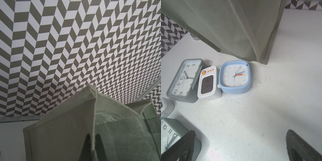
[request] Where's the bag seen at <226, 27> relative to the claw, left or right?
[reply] Left
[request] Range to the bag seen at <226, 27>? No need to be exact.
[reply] 17 cm
